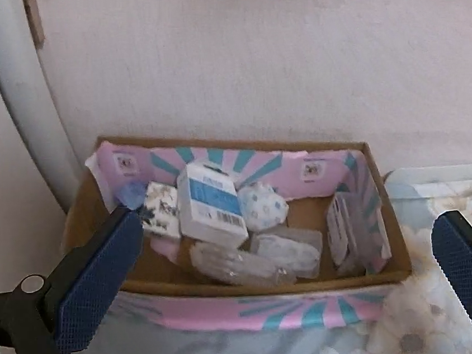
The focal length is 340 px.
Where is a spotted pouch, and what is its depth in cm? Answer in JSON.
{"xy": [263, 206], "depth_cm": 38.7}
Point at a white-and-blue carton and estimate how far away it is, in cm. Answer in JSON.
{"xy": [210, 206], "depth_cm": 35.6}
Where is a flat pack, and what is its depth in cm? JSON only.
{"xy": [341, 231], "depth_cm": 39.1}
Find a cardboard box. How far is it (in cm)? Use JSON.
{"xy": [266, 275], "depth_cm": 34.9}
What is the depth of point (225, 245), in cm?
35.7
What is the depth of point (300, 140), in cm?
41.6
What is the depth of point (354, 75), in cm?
36.5
